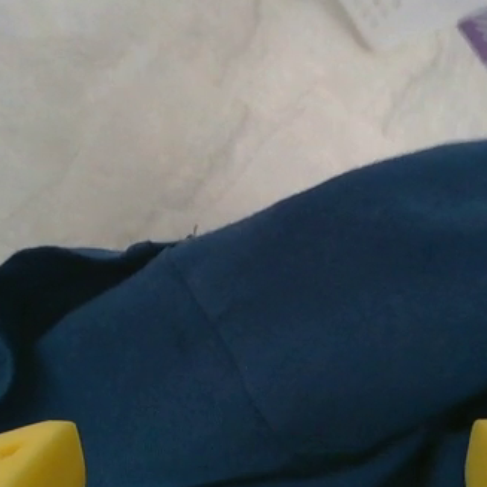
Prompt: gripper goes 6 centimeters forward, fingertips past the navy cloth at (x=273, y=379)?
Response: Yes.

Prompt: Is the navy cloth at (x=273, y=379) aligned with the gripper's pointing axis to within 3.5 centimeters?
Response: Yes.

